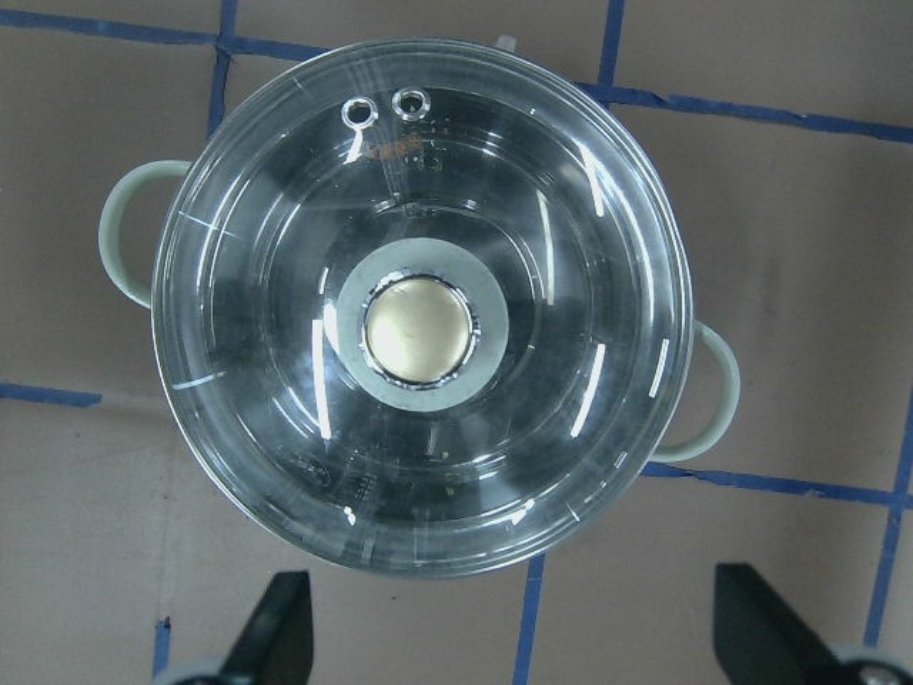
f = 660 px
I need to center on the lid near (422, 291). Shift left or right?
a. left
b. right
a
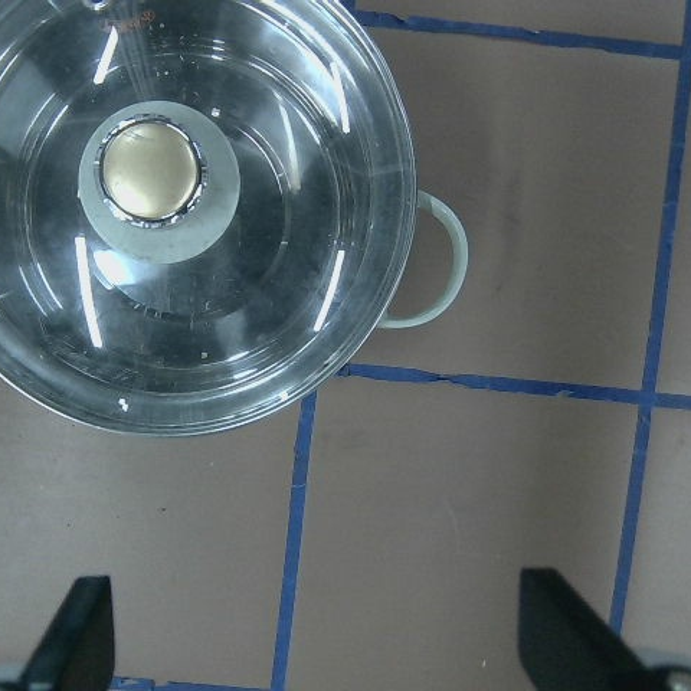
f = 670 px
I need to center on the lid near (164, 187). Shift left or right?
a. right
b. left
b
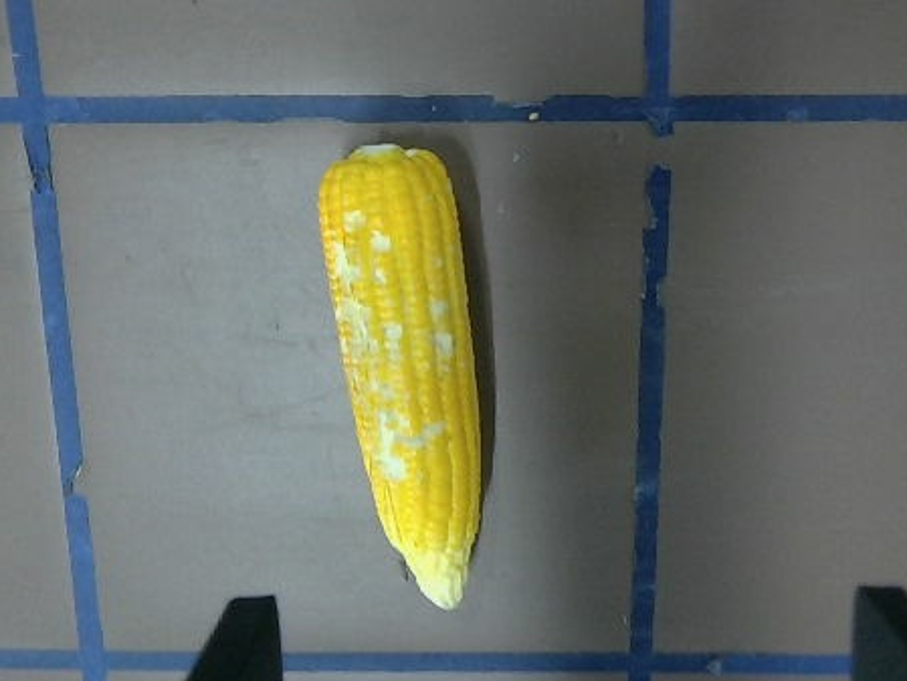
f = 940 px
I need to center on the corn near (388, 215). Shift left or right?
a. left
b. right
a
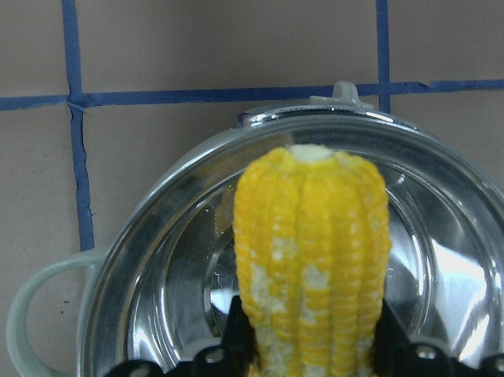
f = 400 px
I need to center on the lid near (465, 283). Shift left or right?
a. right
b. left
a
